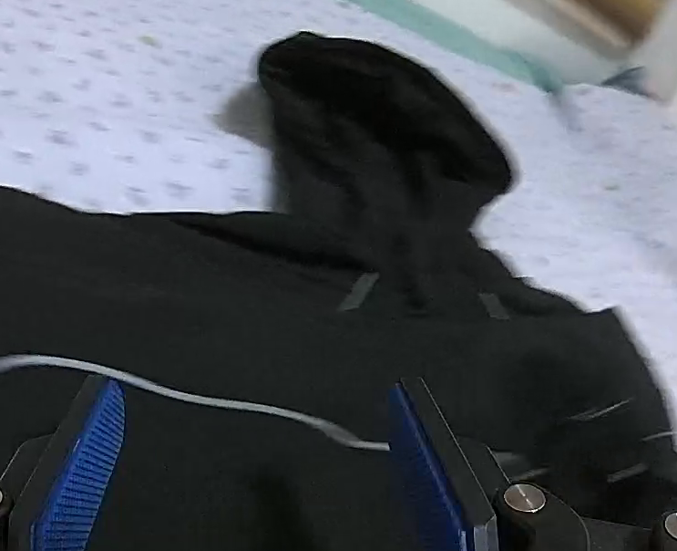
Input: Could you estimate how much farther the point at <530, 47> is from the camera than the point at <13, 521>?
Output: about 105.6 cm
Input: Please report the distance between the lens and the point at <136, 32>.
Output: about 53.5 cm
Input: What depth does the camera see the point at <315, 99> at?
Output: about 52.2 cm
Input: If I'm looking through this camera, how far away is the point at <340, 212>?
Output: about 43.9 cm
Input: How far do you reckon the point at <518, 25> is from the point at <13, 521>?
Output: about 123.8 cm
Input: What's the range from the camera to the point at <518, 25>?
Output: about 108.0 cm
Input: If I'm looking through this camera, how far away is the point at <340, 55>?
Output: about 50.6 cm
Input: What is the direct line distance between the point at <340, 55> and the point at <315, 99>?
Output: about 5.0 cm
